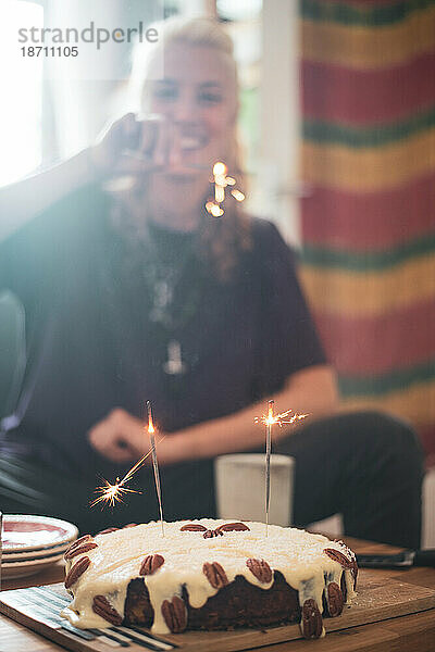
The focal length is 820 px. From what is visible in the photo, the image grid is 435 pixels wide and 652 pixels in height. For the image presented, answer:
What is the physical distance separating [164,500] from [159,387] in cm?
24

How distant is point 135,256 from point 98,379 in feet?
0.63

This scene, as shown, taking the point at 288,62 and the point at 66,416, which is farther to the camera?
the point at 288,62

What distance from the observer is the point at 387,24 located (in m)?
2.03

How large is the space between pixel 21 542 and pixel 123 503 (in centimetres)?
19

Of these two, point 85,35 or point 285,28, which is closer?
point 85,35

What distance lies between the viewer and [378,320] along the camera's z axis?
6.73ft

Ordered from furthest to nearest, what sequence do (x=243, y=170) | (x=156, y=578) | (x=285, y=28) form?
(x=285, y=28), (x=243, y=170), (x=156, y=578)

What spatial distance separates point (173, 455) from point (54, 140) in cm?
47

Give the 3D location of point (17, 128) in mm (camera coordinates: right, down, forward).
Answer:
(-247, -244, 1019)

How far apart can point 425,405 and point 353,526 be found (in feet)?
3.21

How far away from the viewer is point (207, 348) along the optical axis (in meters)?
1.24

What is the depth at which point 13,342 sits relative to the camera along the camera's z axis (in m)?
1.27

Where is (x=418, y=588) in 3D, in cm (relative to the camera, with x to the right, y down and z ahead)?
(16, 21, 66)

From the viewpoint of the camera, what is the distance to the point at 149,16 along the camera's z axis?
106cm

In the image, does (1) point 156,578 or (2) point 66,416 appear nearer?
(1) point 156,578

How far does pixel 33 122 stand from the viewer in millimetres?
1028

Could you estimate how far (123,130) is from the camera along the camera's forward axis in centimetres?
101

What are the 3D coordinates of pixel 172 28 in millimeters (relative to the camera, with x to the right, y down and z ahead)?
(-59, -391, 1082)

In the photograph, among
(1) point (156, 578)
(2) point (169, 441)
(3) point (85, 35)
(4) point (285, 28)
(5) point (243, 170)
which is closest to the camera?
(1) point (156, 578)

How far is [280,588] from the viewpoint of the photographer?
1.87 feet

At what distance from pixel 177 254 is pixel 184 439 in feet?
0.96

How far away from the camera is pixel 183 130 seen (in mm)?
1140
